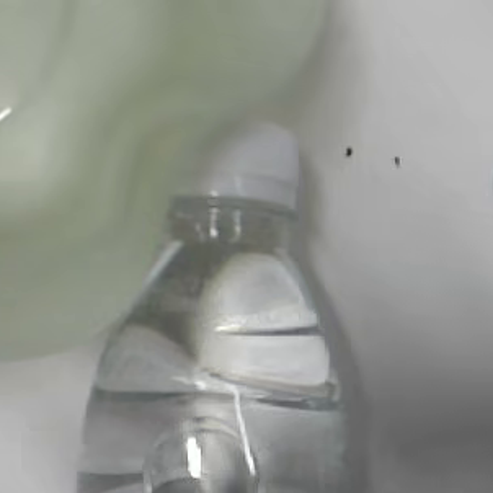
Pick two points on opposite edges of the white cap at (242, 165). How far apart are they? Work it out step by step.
Physical size ≈ 1.5 cm
Endpoints: (238, 197), (249, 124)
Size in pixels = √((249 − 238)² + (197 − 124)²) = 74 px
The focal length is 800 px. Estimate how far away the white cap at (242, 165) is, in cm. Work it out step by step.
Distance from the camera = focal length × physical size ÷ size in pixels = 800 × 1.5 ÷ 74 = 16.2 cm
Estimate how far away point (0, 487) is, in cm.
20.7
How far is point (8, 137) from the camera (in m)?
0.205
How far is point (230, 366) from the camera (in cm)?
16.2
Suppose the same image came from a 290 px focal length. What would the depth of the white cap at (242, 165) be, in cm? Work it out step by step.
Distance from the camera = focal length × physical size ÷ size in pixels = 290 × 1.5 ÷ 74 = 5.9 cm
